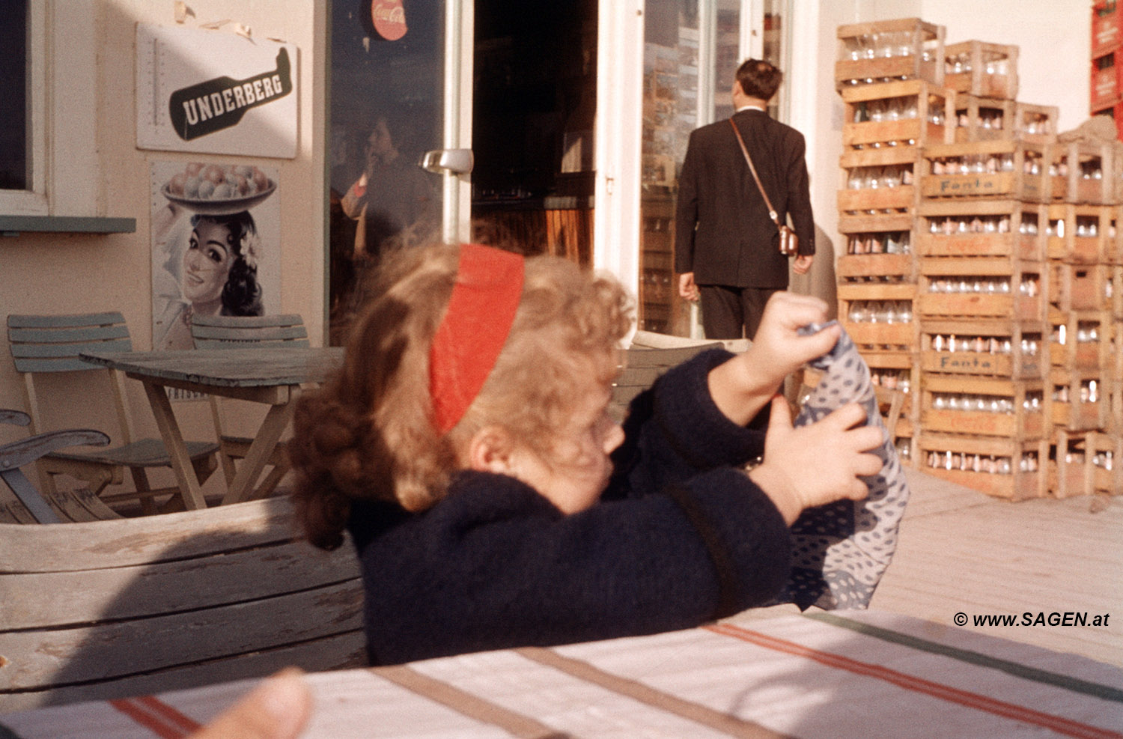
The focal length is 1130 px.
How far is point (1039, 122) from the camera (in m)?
7.285
